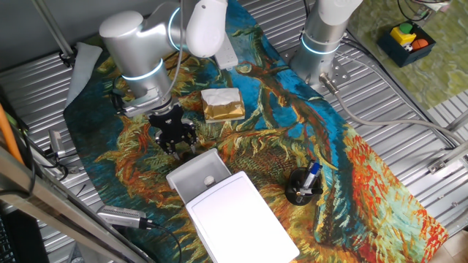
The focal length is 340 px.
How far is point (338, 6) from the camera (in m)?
0.906
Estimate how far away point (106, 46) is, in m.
0.716
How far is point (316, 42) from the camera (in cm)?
104.7
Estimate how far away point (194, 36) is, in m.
0.682
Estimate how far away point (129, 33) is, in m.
0.689
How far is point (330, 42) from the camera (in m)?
1.034
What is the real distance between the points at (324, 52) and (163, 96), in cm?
55.3
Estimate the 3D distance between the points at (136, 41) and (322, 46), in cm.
59.6
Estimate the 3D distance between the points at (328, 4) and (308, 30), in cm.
13.8
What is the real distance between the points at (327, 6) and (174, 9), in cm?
43.2
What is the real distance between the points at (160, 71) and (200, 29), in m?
0.167
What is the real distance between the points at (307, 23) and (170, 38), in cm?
49.3
